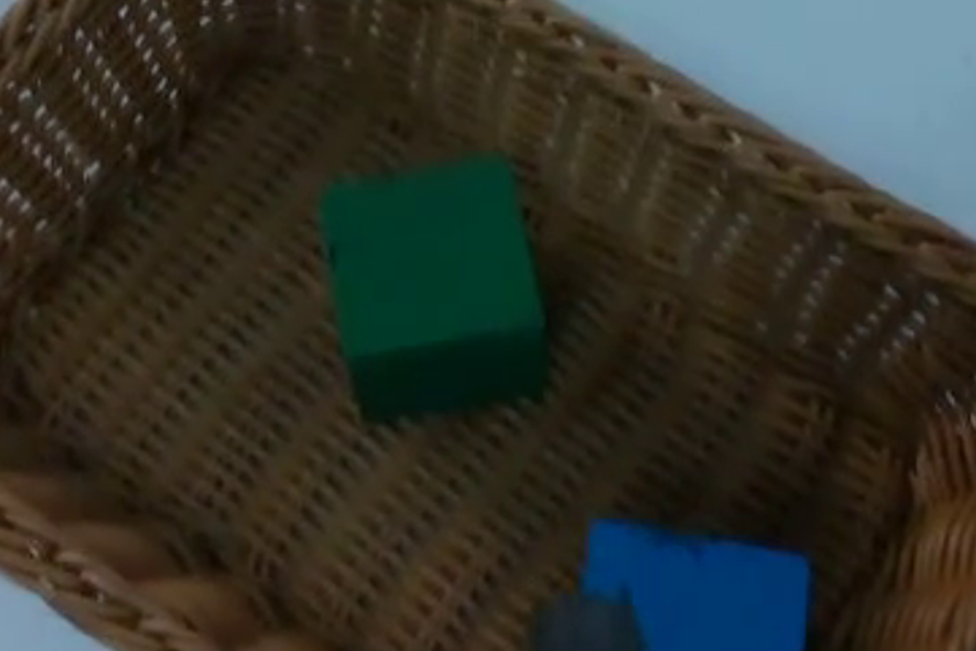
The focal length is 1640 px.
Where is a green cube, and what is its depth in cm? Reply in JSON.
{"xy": [439, 309], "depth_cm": 39.7}
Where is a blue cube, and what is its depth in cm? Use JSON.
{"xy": [720, 606], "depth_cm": 36.3}
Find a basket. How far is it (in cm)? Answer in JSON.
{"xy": [55, 303], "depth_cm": 45.5}
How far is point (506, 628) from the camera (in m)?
0.415
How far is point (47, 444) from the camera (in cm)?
43.5
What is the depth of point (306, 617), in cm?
42.0
